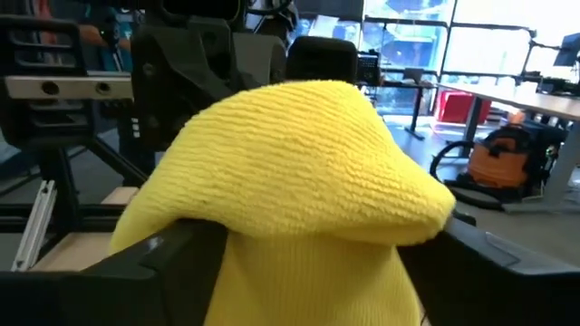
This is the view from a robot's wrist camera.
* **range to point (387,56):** 4242 millimeters
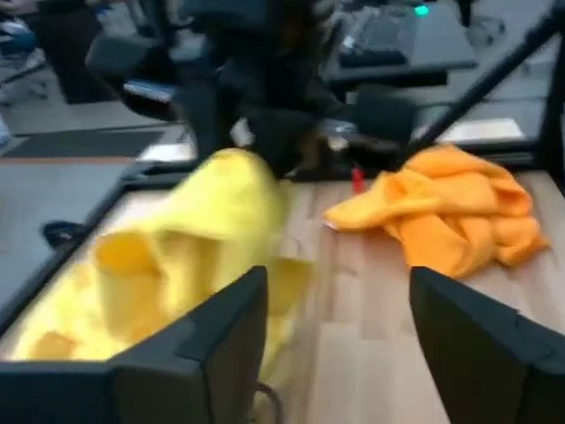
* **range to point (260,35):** 186 millimeters
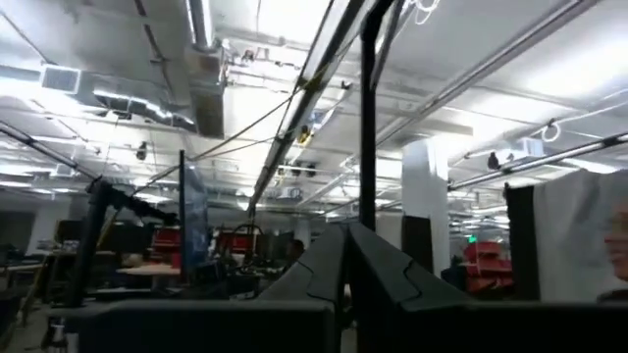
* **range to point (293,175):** 4822 millimeters
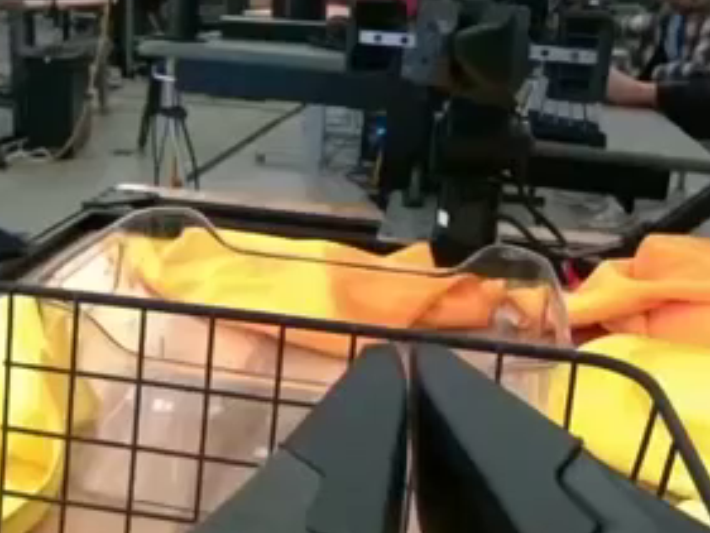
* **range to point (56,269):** 684 millimeters
